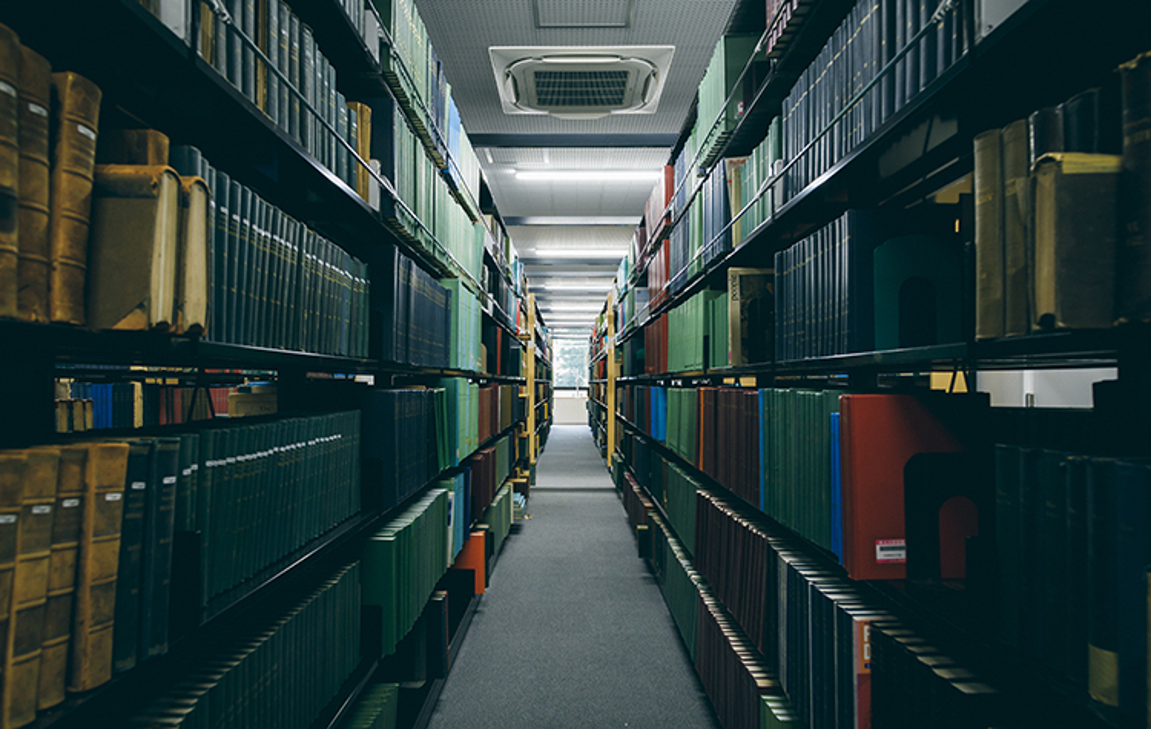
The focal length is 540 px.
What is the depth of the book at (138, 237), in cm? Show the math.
Edges: (137, 164), (129, 329)
Real size ≈ 19.8 cm
Apparent size = √((137 − 129)² + (329 − 164)²) = 165 px
Depth = focal length × real size / apparent size = 540 × 19.8 / 165 = 64.8 cm
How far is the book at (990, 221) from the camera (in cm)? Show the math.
Edges: (988, 131), (990, 338)
Real size ≈ 26.5 cm
Apparent size = √((990 − 988)² + (338 − 131)²) = 207 px
Depth = focal length × real size / apparent size = 540 × 26.5 / 207 = 69.1 cm
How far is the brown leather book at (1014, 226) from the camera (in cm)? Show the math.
Edges: (1014, 122), (1018, 335)
Real size ≈ 26.1 cm
Apparent size = √((1018 − 1014)² + (335 − 122)²) = 213 px
Depth = focal length × real size / apparent size = 540 × 26.1 / 213 = 66.2 cm
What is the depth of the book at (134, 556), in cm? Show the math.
Edges: (138, 440), (124, 671)
Real size ≈ 28.7 cm
Apparent size = √((138 − 124)² + (671 − 440)²) = 231 px
Depth = focal length × real size / apparent size = 540 × 28.7 / 231 = 67.1 cm
